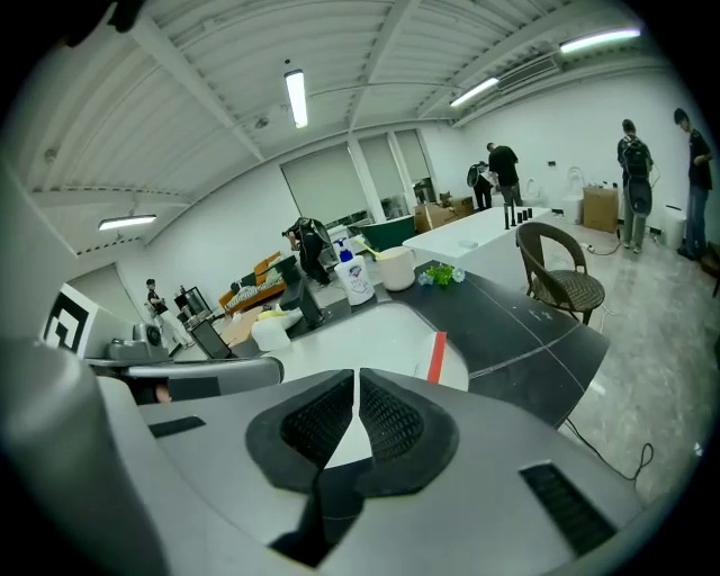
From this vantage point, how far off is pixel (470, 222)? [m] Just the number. 1.401
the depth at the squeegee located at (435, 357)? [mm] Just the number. 220
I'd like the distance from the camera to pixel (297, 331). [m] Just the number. 0.422
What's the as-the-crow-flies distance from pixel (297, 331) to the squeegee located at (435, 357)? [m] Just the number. 0.337
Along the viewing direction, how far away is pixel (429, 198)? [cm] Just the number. 385.9
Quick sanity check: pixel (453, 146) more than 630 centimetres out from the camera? no
